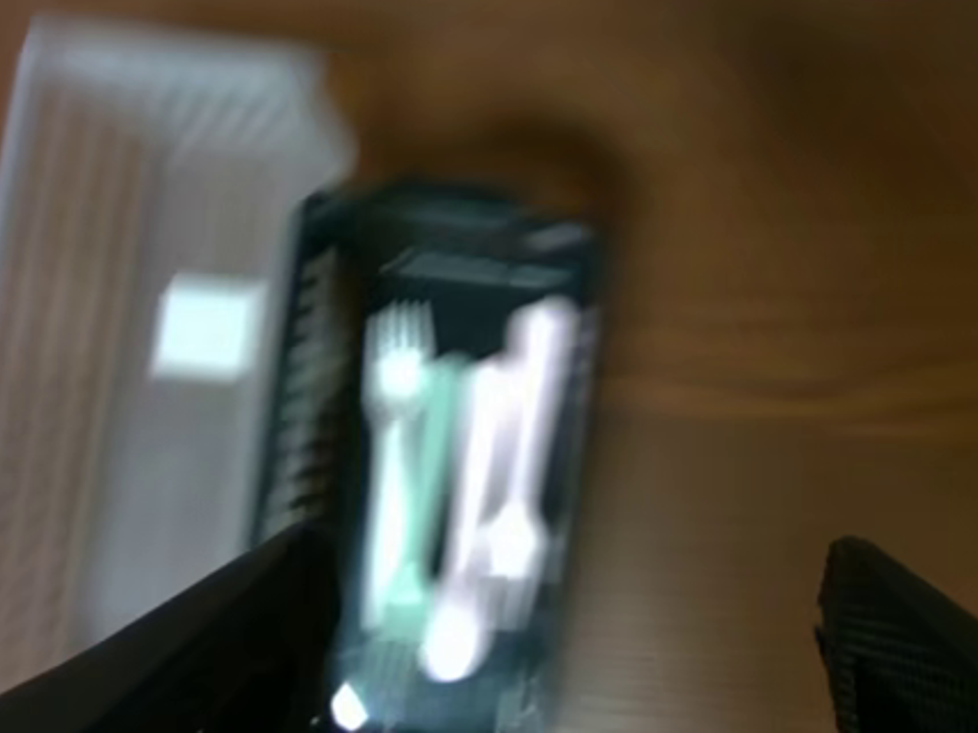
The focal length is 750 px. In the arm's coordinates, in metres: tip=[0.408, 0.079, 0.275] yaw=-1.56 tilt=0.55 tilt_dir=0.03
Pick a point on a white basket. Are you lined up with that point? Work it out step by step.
White basket: pixel (175, 134)
Spot straight below the gripper: (583, 454)
Offset right in the image ≈ -0.214 m
Offset up in the image ≈ 0.163 m
Image right, in the arm's axes = (cos(yaw), sin(yaw)) = (cos(-1.56), sin(-1.56)) = (0.011, -1.000)
Image up, in the arm's axes = (-sin(yaw), cos(yaw)) = (1.000, 0.011)
Move = offset right × image right + offset up × image up = -0.214 × (0.011, -1.000) + 0.163 × (1.000, 0.011) = (0.161, 0.216) m
Target = tip + move = (0.408, 0.079) + (0.161, 0.216) = (0.569, 0.295) m
Length of the move = √(0.161² + 0.216²) = 0.269 m
Lined up (within 0.02 m)? 0.269 ≥ 0.02, so no
